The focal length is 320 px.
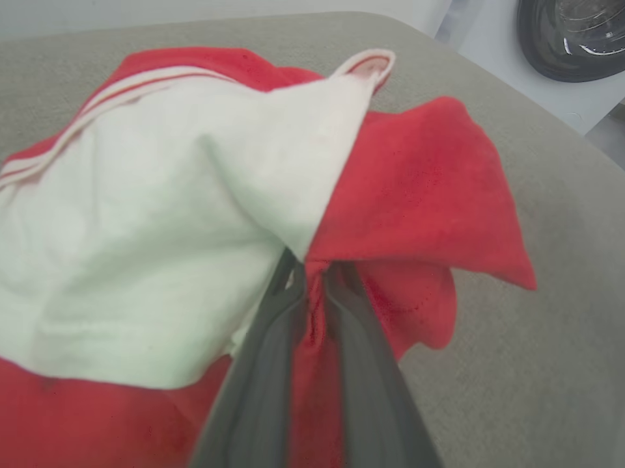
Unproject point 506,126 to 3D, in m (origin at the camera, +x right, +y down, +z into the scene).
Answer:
(0.215, -0.119, 0.336)

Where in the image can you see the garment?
(421, 195)

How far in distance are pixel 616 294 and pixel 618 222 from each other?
10.5 centimetres

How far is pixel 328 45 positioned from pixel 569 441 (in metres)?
0.384

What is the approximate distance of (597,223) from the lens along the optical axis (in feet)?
0.906

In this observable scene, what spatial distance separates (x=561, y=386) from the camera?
17.4 centimetres

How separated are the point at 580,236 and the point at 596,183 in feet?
0.373

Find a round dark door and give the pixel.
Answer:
(603,32)

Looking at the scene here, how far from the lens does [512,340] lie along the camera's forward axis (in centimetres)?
17.9

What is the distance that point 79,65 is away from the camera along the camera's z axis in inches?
8.70

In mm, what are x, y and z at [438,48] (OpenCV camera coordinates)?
(181, -269, 440)

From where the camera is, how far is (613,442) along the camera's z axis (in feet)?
0.531

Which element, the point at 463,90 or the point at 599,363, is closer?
the point at 599,363

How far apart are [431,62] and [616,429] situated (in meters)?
0.403

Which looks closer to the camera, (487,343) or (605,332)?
(487,343)

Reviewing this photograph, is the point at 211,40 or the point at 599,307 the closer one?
the point at 599,307

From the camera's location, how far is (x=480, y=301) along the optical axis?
18.6cm

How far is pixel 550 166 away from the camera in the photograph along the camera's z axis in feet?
1.018

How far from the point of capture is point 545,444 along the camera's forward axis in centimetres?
15.5
